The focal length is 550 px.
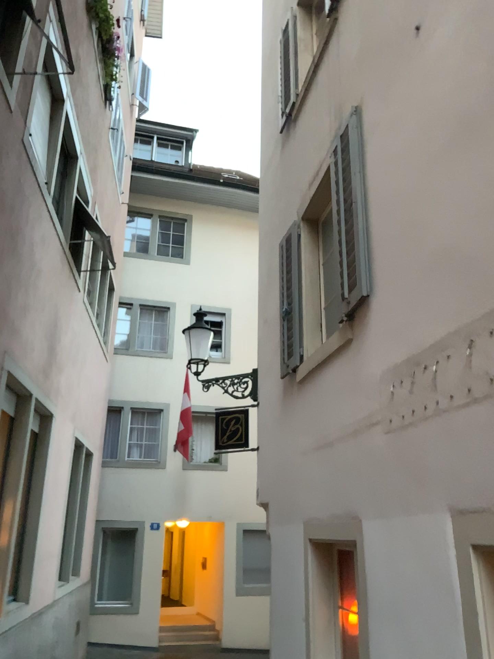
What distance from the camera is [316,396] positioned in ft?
15.3

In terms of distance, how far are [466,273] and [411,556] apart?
4.75 feet

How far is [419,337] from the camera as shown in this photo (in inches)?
116

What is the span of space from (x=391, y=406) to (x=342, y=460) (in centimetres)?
87

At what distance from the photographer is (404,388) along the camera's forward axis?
3.06 metres

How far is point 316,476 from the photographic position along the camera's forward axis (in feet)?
14.5

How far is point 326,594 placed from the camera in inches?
175

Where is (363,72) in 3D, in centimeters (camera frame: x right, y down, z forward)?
(87, -187, 412)

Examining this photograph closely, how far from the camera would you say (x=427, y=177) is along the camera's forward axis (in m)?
2.99

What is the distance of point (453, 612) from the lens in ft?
8.07

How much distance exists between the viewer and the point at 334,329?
4297 millimetres

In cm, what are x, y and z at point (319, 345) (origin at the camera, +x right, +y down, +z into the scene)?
(64, 20, 484)

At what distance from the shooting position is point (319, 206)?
4965 mm

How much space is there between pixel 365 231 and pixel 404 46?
1.17m

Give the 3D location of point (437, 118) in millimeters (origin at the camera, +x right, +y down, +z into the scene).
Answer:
(1022, -1089, 2941)

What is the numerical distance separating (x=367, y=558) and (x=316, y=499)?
104 centimetres

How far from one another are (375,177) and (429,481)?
2016mm
